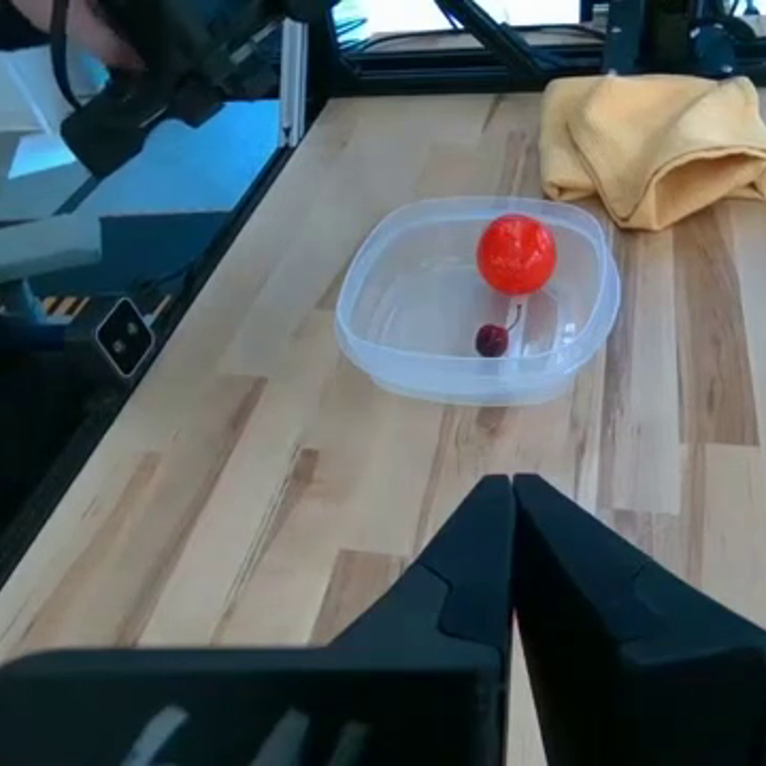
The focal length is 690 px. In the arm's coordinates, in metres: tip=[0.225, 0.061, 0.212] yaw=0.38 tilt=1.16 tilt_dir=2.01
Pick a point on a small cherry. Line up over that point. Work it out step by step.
Small cherry: pixel (492, 337)
Where the gripper would land: below the picture
Offset right in the picture ≈ -0.009 m
Offset up in the picture ≈ 0.277 m
Picture right, in the arm's axes = (cos(yaw), sin(yaw)) = (cos(0.38), sin(0.38)) = (0.929, 0.371)
Picture up, in the arm's axes = (-sin(yaw), cos(yaw)) = (-0.371, 0.929)
Move = offset right * picture right + offset up * picture up = -0.009 * (0.929, 0.371) + 0.277 * (-0.371, 0.929) = (-0.111, 0.254) m
New position = tip + move = (0.225, 0.061) + (-0.111, 0.254) = (0.114, 0.315) m
Length of the move = sqrt((-0.111)^2 + 0.254^2) = 0.277 m
Already lined up (within 0.02 m)? 0.277 >= 0.02, so no
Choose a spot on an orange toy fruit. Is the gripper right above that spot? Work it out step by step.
Orange toy fruit: pixel (515, 252)
Where the gripper would land: below the picture
Offset right in the picture ≈ 0.011 m
Offset up in the picture ≈ 0.322 m
Picture right, in the arm's axes = (cos(yaw), sin(yaw)) = (cos(0.38), sin(0.38)) = (0.929, 0.371)
Picture up, in the arm's axes = (-sin(yaw), cos(yaw)) = (-0.371, 0.929)
Move = offset right * picture right + offset up * picture up = 0.011 * (0.929, 0.371) + 0.322 * (-0.371, 0.929) = (-0.109, 0.303) m
New position = tip + move = (0.225, 0.061) + (-0.109, 0.303) = (0.116, 0.364) m
Length of the move = sqrt((-0.109)^2 + 0.303^2) = 0.322 m
Lined up (within 0.02 m)? 0.322 >= 0.02, so no
